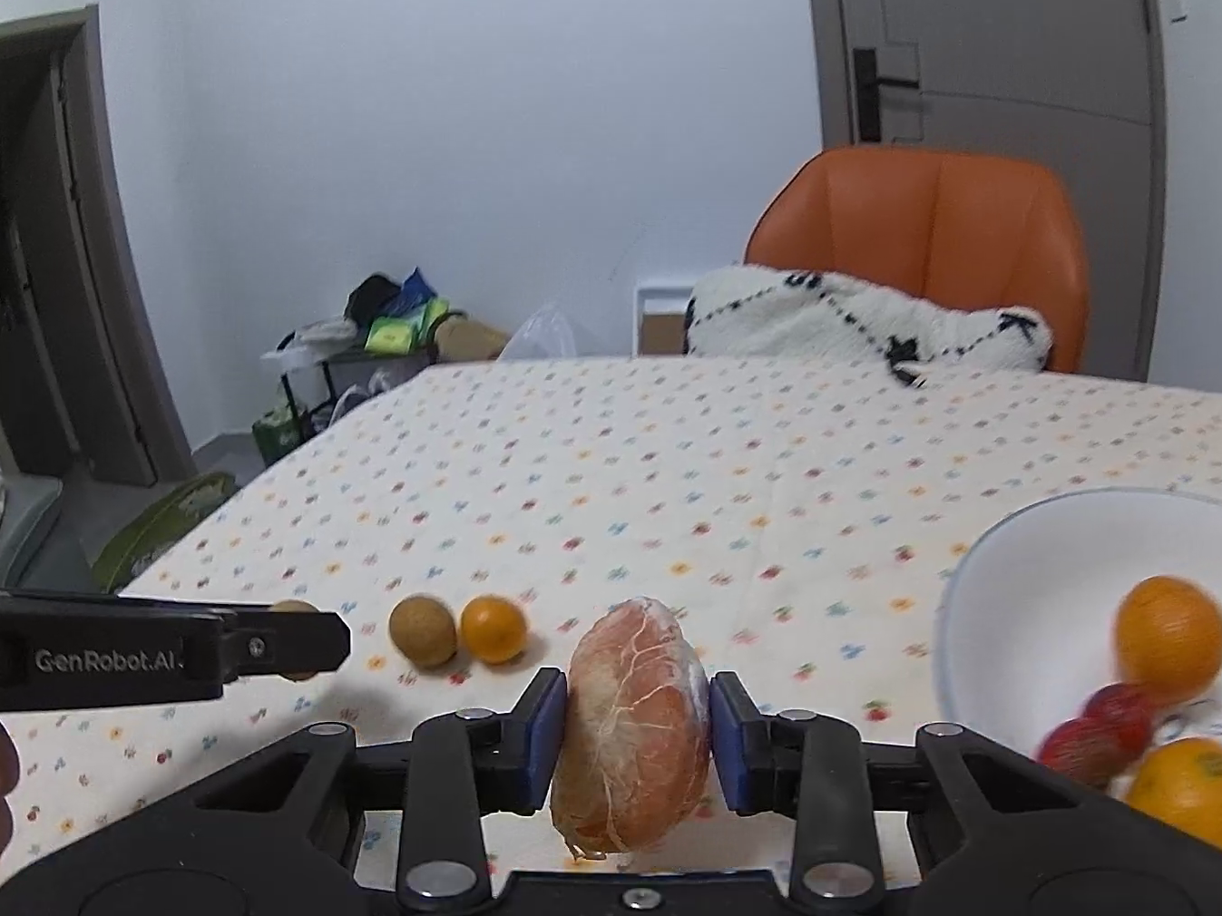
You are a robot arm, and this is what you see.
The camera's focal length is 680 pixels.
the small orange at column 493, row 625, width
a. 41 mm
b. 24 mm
b

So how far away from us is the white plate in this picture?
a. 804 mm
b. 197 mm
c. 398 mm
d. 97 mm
b

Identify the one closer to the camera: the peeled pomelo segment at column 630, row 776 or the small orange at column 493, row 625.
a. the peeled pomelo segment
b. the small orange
a

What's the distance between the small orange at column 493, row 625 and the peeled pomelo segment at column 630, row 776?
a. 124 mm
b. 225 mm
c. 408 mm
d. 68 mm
a

